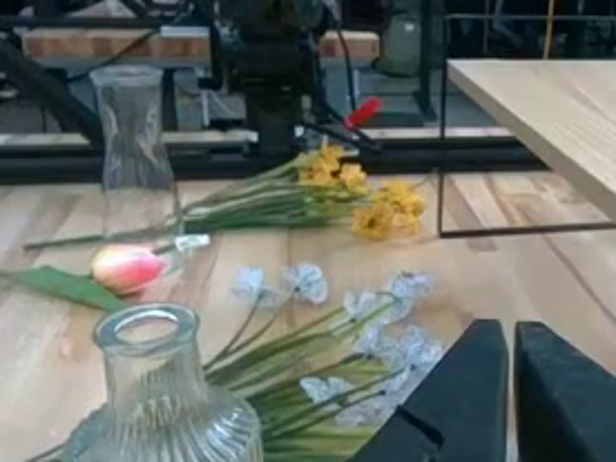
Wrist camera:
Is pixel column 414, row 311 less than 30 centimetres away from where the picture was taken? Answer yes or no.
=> No
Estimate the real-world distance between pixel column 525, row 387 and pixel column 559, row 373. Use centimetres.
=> ~0.5 centimetres
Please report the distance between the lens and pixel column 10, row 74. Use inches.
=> ~28.1 inches
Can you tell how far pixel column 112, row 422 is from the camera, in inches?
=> ~9.4 inches
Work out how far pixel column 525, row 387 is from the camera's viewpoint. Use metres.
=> ~0.084 metres
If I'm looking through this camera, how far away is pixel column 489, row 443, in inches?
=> ~2.6 inches
